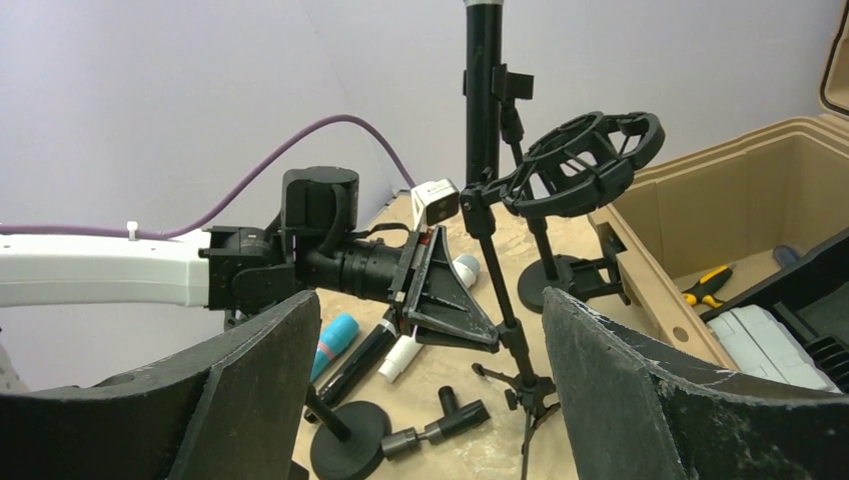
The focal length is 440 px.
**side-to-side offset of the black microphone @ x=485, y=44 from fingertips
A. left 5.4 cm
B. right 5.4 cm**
B.

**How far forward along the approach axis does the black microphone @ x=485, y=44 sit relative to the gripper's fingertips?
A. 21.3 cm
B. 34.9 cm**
B.

